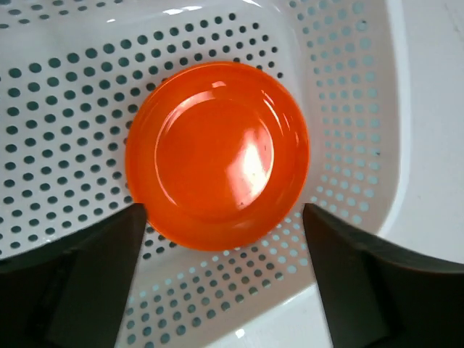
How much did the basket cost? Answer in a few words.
Can't tell from the photo.
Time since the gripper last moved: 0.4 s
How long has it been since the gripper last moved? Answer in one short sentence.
It has been 0.4 s since the gripper last moved.
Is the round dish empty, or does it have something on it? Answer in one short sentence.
The round dish is empty.
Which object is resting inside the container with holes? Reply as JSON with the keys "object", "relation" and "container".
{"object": "orange plate", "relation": "in", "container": "white perforated basket"}
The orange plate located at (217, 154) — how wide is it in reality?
About 0.143 m.
